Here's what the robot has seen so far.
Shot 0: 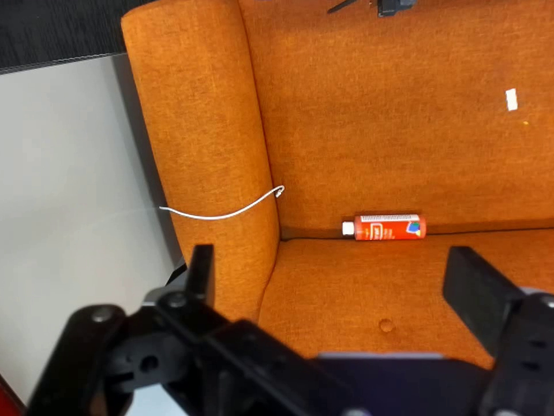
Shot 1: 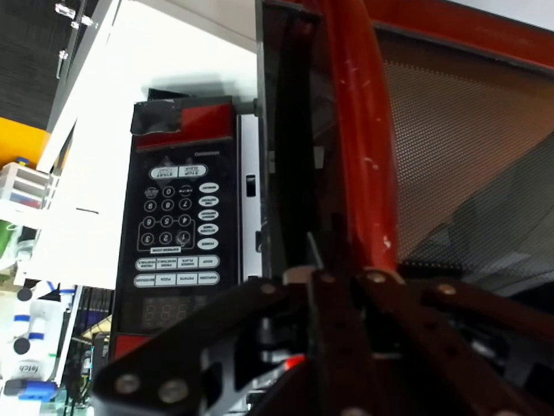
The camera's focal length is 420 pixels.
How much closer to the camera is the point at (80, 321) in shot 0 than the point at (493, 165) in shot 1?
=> 0.160 m
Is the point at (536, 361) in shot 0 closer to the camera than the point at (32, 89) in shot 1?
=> yes
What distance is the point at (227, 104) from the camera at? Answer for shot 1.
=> 0.390 m
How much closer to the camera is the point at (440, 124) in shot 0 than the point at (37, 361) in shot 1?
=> 3.643 m
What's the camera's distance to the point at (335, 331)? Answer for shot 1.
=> 0.096 m
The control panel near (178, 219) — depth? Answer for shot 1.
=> 0.341 m
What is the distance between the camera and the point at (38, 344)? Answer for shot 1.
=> 4.537 m
